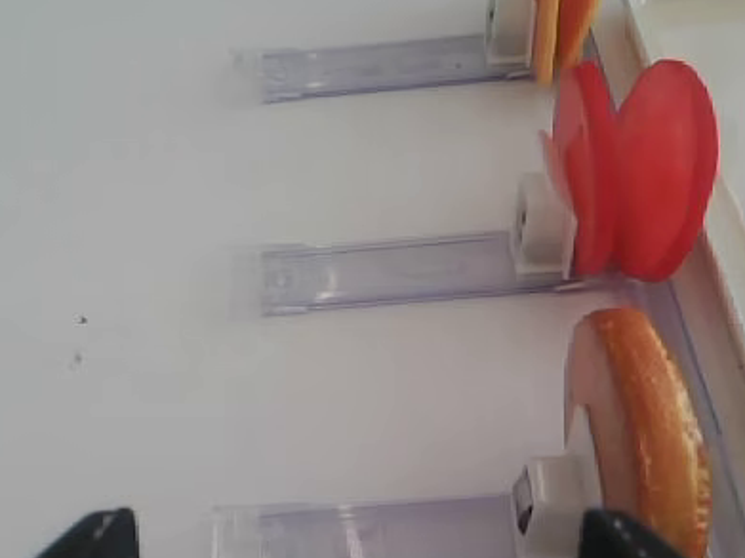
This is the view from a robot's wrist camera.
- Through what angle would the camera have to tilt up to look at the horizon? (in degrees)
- Roughly 51 degrees.
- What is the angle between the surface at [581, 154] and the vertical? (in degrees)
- Roughly 6 degrees.
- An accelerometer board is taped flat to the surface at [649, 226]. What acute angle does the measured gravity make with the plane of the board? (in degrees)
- Roughly 19 degrees.
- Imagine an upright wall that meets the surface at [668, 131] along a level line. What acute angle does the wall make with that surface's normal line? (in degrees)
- Roughly 62 degrees.
